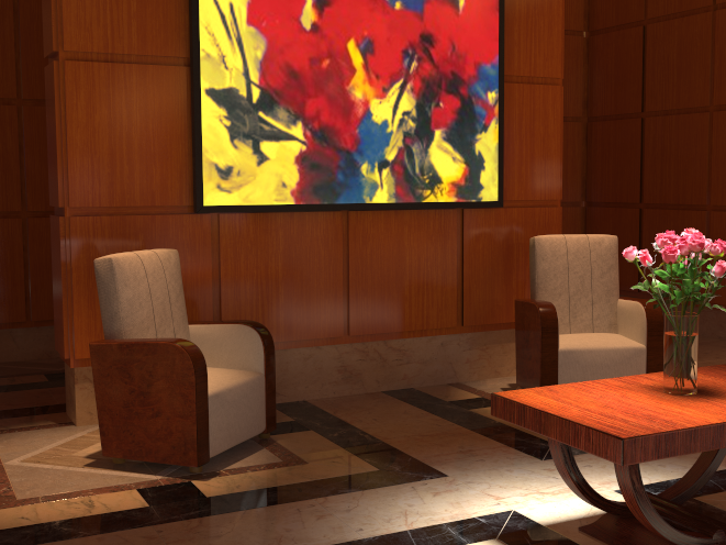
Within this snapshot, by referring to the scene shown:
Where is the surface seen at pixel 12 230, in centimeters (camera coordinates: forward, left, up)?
(708, 251, 30)

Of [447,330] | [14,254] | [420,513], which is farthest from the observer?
[14,254]

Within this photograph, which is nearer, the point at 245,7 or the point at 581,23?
the point at 245,7

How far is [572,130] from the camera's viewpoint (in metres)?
9.13

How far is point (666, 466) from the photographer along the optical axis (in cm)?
439

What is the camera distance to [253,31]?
5.40 m

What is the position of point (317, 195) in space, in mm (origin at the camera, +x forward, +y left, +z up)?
(5640, 259, 447)

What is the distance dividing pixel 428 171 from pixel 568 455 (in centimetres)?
284

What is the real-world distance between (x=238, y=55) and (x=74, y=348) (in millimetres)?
1813

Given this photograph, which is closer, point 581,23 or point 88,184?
point 88,184

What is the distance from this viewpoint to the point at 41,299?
7206mm

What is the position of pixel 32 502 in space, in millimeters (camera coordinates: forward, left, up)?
(4026, 1348, -940)

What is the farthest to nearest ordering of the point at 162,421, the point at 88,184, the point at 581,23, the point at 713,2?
1. the point at 581,23
2. the point at 713,2
3. the point at 88,184
4. the point at 162,421

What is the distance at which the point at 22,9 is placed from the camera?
6.99 metres

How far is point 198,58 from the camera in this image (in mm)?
5273

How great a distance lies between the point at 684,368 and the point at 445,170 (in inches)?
111

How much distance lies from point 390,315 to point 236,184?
128cm

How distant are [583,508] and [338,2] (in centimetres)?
321

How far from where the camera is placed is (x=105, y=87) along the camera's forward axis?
5150 millimetres

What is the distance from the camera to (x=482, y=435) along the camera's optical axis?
16.3ft

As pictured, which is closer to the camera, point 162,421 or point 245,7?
point 162,421

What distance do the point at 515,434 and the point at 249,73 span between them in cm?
243

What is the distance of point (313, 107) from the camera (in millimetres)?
5586
